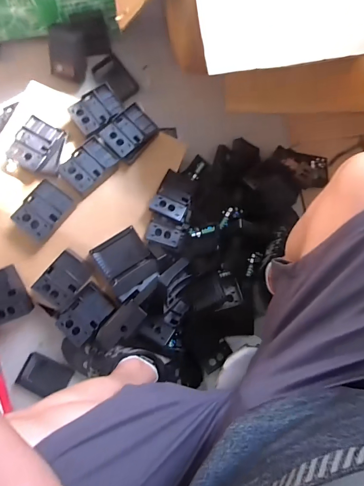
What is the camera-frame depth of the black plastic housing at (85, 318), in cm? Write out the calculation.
Opposite edges: (103, 294), (65, 337)
Actual size parallel to the image plane ≈ 14.2 cm
Size in the image = sqrt((103 - 65)^2 + (337 - 294)^2) = 57 px
Focal length ≈ 310 px
Distance = focal length * actual size / size in the image = 310 * 14.2 / 57 = 77.2 cm
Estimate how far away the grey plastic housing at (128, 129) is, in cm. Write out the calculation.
Opposite edges: (111, 150), (147, 116)
Actual size parallel to the image plane ≈ 12.8 cm
Size in the image = sqrt((147 - 111)^2 + (150 - 116)^2) = 50 px
Distance = focal length * actual size / size in the image = 310 * 12.8 / 50 = 79.4 cm
